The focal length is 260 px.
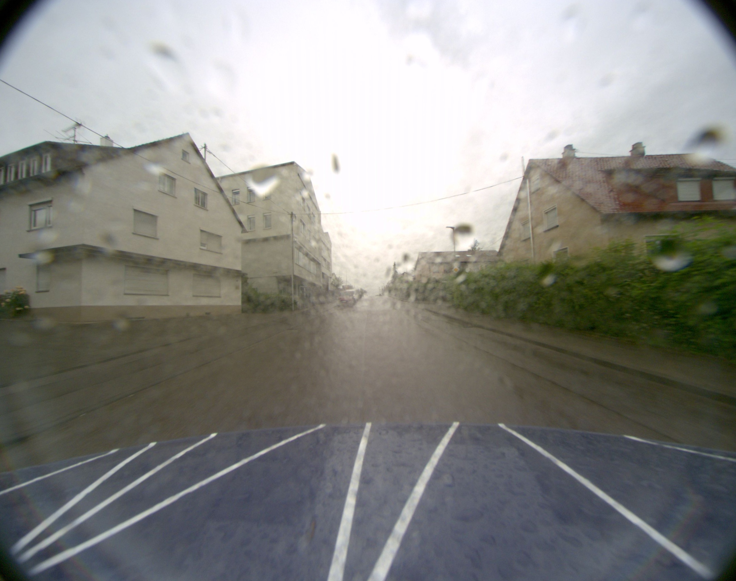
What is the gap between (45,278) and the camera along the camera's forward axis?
40.3 ft

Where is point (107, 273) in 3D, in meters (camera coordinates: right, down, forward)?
(-12.56, -0.96, 12.38)

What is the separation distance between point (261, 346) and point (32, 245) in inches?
550

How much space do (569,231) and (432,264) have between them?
111 ft

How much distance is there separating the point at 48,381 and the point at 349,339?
22.5 ft

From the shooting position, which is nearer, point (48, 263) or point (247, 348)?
point (247, 348)

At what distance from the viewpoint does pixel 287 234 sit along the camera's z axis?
26051 millimetres

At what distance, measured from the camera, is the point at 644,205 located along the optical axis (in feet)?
39.8

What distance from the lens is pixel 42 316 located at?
12165 mm

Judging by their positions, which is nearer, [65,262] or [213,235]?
[65,262]

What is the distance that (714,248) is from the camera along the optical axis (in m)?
4.49

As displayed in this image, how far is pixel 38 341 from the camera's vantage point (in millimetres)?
8256

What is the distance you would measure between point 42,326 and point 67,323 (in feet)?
2.96

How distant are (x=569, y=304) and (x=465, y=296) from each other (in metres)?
8.94

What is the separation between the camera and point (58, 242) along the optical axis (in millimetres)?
12043

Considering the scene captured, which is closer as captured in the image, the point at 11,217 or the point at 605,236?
the point at 605,236

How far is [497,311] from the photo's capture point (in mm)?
12430

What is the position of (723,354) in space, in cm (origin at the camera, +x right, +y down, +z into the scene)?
(603, 104, 440)

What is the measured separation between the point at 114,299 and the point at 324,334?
35.8 feet

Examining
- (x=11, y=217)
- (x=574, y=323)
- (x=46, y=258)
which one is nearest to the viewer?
(x=574, y=323)

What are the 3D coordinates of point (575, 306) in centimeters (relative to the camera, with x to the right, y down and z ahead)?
(607, 39, 761)

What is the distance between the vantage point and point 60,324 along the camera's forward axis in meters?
11.4

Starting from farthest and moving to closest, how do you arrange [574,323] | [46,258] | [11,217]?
[11,217]
[46,258]
[574,323]
